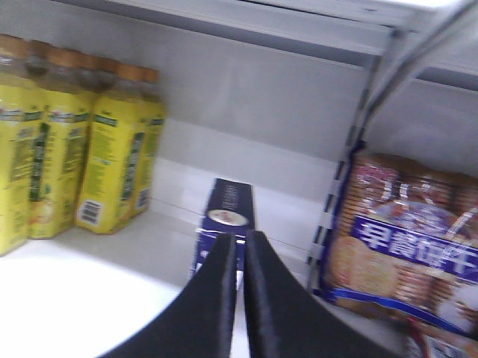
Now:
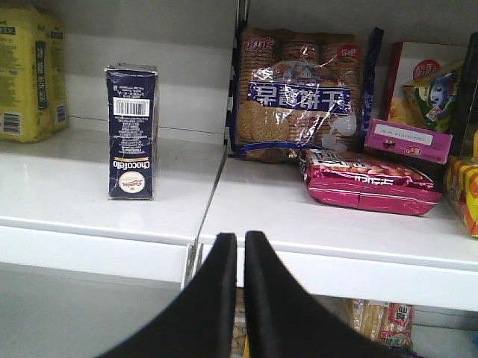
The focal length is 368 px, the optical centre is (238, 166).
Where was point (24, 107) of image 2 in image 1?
[107, 198]
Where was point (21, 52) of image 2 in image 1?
[117, 144]
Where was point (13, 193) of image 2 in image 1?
[67, 336]
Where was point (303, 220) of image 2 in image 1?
out of view
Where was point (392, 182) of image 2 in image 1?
out of view
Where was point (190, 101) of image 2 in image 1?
[279, 208]
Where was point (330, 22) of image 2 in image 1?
[467, 156]
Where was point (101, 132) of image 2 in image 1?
[178, 221]
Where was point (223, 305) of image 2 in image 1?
on the gripper
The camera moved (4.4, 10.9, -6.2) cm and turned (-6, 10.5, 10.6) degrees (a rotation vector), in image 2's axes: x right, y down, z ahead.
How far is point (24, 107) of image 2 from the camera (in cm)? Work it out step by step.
Match in image 1: (107, 198)
Lens distortion: small
With the camera's turn undone = (107, 198) rotated by (6, -10.5, -10.6) degrees = (32, 193)
Shift in y = 193 - 107 = 86 px
Pixels from centre = 193 - 166 = 27 px
Depth = (focal length * move down - pixels from centre * move ahead) / shift = (368 * 10.9 - 27 * (-6.2)) / 86 = (4011.2 - (-167.4)) / 86 = 4178.6 / 86 = 48.6 cm
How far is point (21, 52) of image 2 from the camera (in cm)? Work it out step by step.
Match in image 1: (117, 144)
Lens distortion: small
With the camera's turn undone = (117, 144) rotated by (6, -10.5, -10.6) degrees = (29, 133)
Shift in y = 133 - 52 = 81 px
Pixels from centre = 133 - 166 = -33 px
Depth = (focal length * move down - pixels from centre * move ahead) / shift = (368 * 10.9 - (-33) * (-6.2)) / 81 = (4011.2 - 204.6) / 81 = 3806.6 / 81 = 47.0 cm
